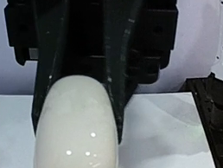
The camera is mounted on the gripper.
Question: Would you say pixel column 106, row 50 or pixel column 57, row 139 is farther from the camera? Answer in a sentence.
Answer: I'd go with pixel column 106, row 50.

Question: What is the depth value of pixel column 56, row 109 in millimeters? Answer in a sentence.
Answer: It's 84 mm away.

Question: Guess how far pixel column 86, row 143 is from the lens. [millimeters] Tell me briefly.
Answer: 78 mm from the camera.

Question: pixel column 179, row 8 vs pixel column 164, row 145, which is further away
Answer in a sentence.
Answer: That's pixel column 179, row 8.

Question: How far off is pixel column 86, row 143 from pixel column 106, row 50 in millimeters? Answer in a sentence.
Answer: I get 54 mm.

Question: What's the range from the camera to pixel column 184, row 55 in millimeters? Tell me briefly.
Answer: Somewhere near 821 mm.

